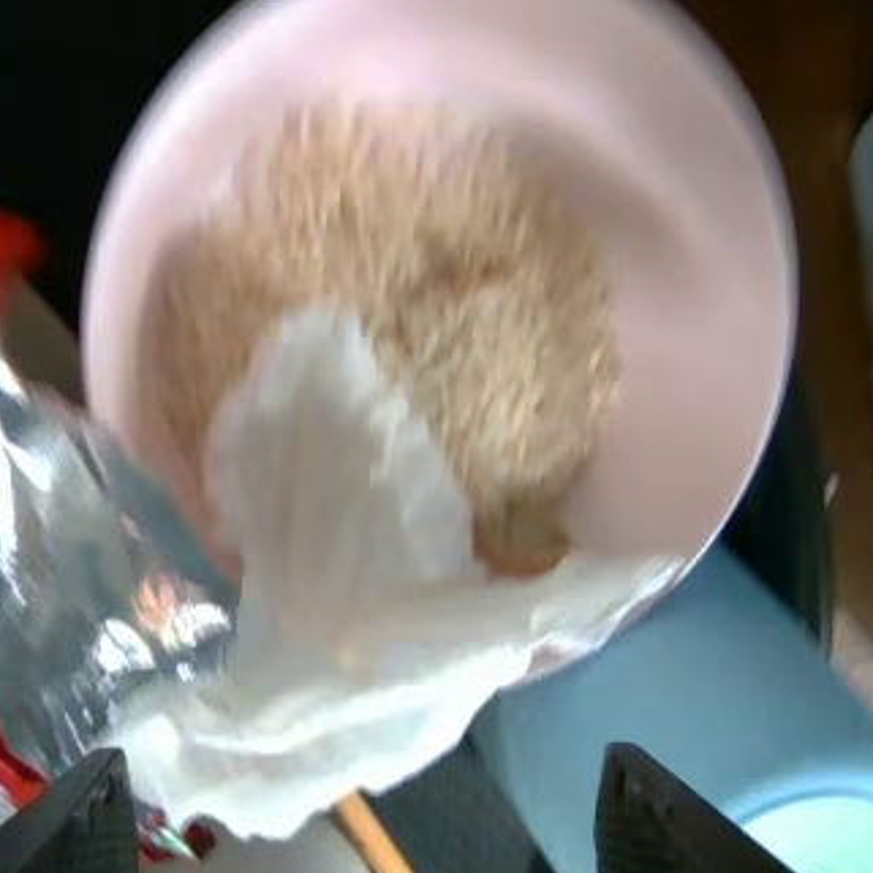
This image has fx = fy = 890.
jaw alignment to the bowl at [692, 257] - 62 mm right, 36 mm up.
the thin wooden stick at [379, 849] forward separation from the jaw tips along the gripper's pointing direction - 74 mm.
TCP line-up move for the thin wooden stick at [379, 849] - 2 mm right, 93 mm down.
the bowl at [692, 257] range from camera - 170 mm.
